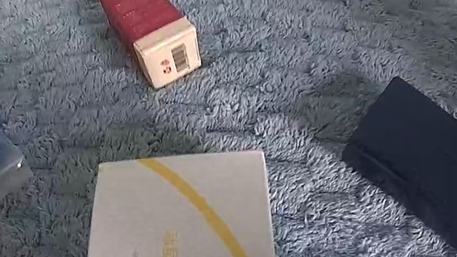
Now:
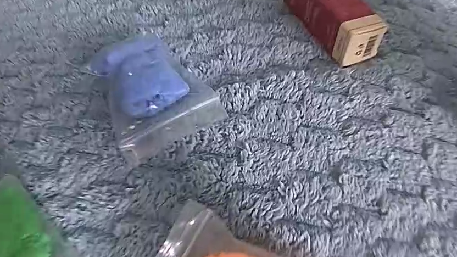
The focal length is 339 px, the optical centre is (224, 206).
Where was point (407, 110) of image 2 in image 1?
[231, 128]
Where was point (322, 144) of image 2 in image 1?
hidden
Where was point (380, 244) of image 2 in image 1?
out of view
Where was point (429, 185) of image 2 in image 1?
hidden
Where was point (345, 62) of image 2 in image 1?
[157, 84]
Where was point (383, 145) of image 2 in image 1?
hidden
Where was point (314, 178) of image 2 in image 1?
hidden
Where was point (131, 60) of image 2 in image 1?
out of view
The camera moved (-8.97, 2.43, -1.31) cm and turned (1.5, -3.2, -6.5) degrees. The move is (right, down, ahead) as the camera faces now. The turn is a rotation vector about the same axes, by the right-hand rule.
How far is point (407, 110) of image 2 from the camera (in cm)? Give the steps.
In image 1: (231, 128)
Lens distortion: too large to triangulate
Depth by eye ≈ 16.9 cm
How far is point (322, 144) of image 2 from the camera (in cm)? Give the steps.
In image 1: hidden, so can't triangulate
Depth by eye ≈ 16.5 cm
